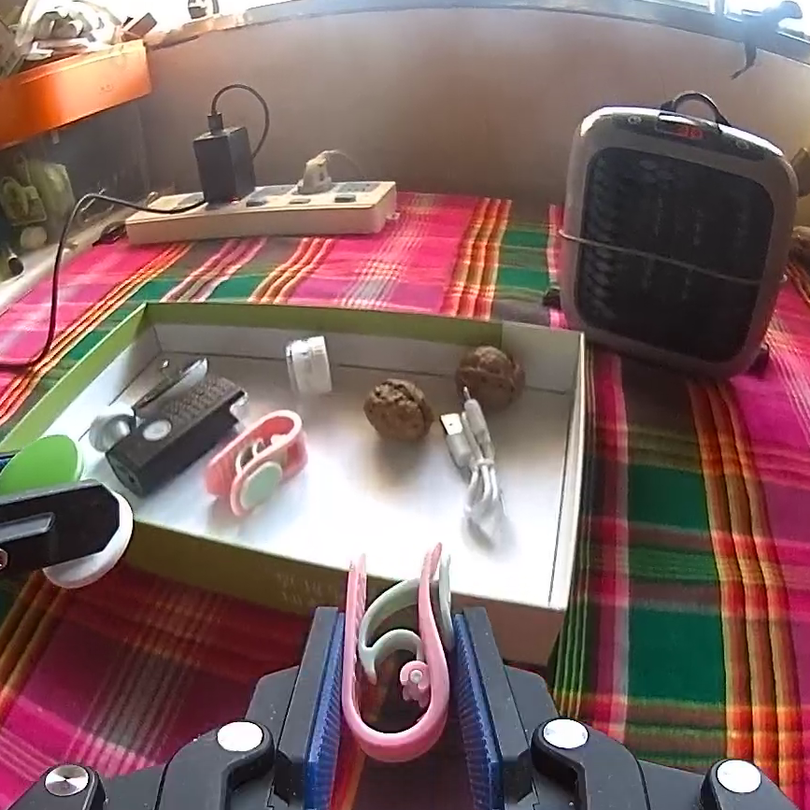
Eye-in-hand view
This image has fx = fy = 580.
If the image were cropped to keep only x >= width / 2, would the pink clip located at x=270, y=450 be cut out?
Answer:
yes
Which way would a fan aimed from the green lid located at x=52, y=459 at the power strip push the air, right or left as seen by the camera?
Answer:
right
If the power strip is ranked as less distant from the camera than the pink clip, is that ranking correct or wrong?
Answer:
wrong
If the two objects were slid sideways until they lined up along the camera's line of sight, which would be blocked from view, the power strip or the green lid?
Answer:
the power strip
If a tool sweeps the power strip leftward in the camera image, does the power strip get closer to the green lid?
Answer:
yes
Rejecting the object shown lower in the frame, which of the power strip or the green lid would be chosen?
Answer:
the power strip
